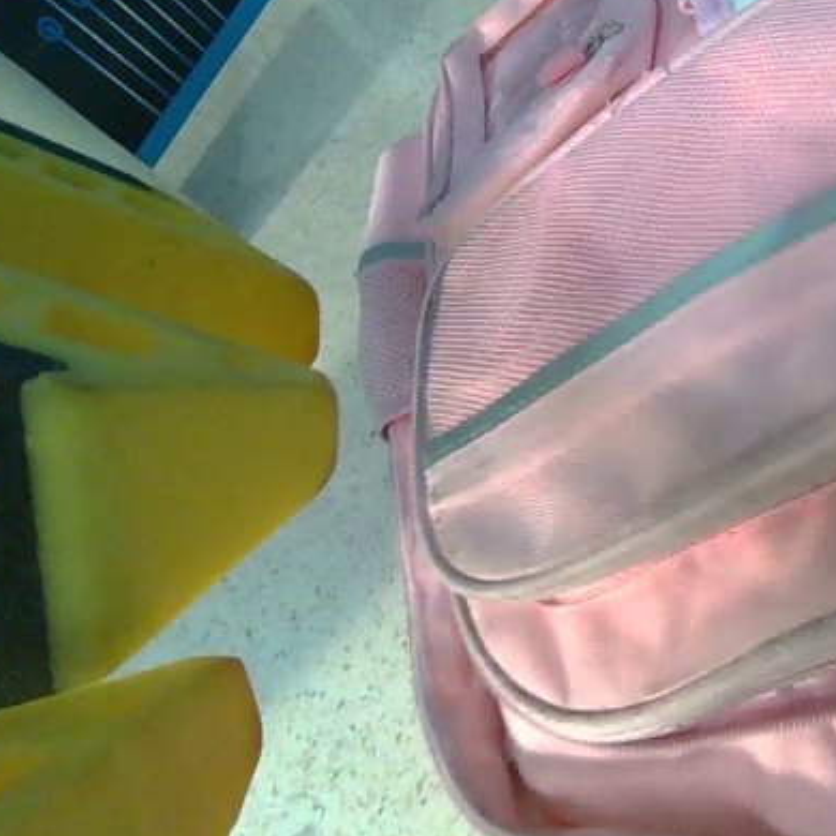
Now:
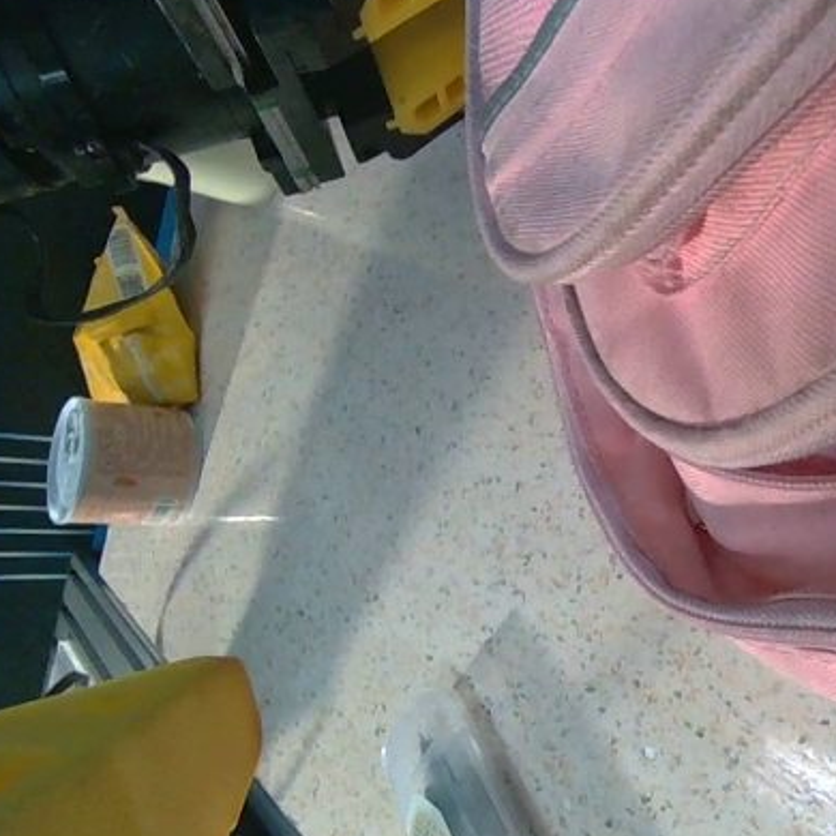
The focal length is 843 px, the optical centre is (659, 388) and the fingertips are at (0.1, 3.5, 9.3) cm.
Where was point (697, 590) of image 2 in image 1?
[506, 820]
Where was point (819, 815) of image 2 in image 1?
out of view
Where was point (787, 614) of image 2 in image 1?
out of view
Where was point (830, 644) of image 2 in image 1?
out of view
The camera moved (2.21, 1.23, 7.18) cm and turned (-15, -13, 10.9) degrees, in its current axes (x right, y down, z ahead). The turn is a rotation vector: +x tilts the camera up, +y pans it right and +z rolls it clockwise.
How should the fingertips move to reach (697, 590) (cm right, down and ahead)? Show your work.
Match in image 1: (506, 820)
Lens distortion: small
Corrected for the turn = (506, 820) rotated by (15, 13, -10.9) degrees = (760, 570)
Shift in x = 760 − 697 = 63 px
Pixels from centre = 760 − 659 = 101 px
Depth = (focal length × move right − pixels from centre × move ahead) ÷ shift = (843 × 2.21 − 101 × 7.18) ÷ 63 = (1863.03 − 725.18) ÷ 63 = 1137.85 ÷ 63 = 18.1 cm
Right of the camera = (x − centre x) × depth ÷ focal length = (697 − 659) × 18.1 ÷ 843 = 0.8 cm
Down from the camera = (y − centre y) × depth ÷ focal length = (590 − 388) × 18.1 ÷ 843 = 4.3 cm
From the fingertips = (right, down, depth) − fingertips = (0.8, 4.3, 18.1) − (0.1, 3.5, 9.3) = (0.7, 0.8, 8.8) cm
Between the fingers? no
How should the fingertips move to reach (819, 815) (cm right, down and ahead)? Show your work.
Match in image 1: out of view, so can't triangulate
Depth ≈ 20.8 cm
Right of the camera ≈ 4.0 cm
Down from the camera ≈ 10.7 cm
From the fingertips = (right, down, depth) − fingertips = (4.0, 10.7, 20.8) − (0.1, 3.5, 9.3) = (3.9, 7.2, 11.5) cm
Between the fingers? no
